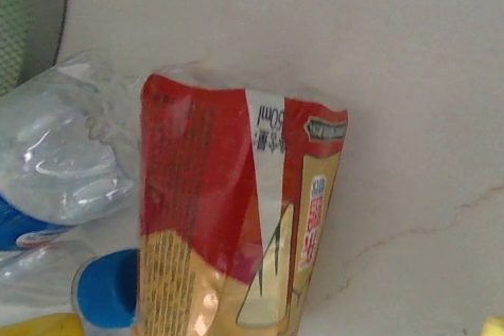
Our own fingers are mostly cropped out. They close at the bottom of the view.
Q1. If the end effector travels 40 millimetres straight along where it's pointed, does it stop short of the red-and-orange bottle?
A1. no

Q2. lateral offset of the red-and-orange bottle from the gripper fingers? [millimetres]
A2. left: 12 millimetres

